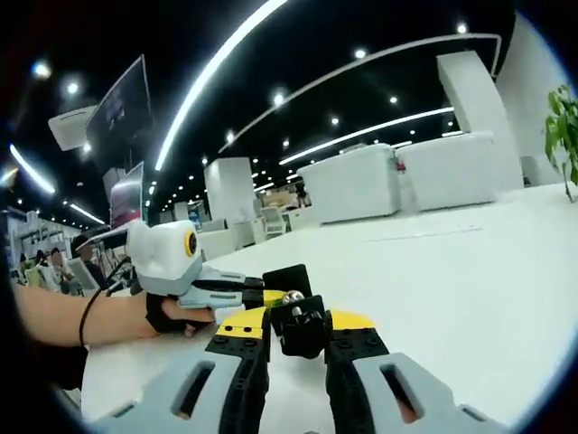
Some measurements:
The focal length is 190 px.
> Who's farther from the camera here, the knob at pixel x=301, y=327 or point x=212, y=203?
Point x=212, y=203.
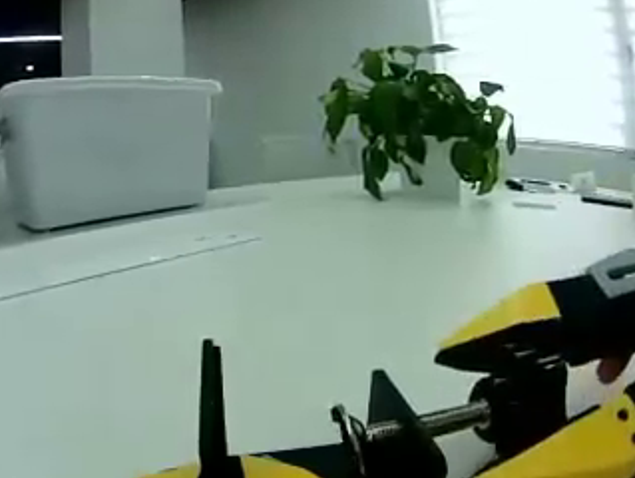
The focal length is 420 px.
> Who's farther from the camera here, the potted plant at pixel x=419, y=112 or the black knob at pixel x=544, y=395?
The potted plant.
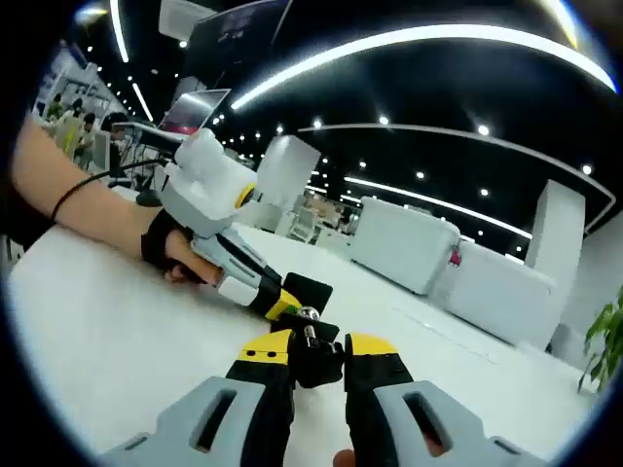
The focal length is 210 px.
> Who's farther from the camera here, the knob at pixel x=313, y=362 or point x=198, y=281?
Point x=198, y=281.
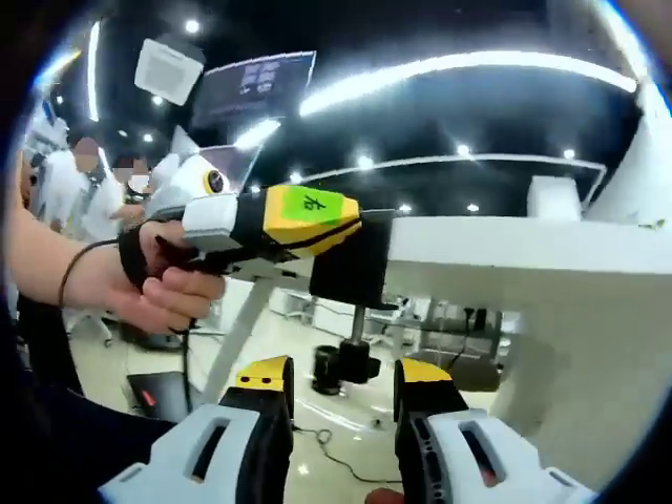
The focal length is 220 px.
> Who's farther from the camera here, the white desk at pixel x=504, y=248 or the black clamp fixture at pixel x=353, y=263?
The black clamp fixture.
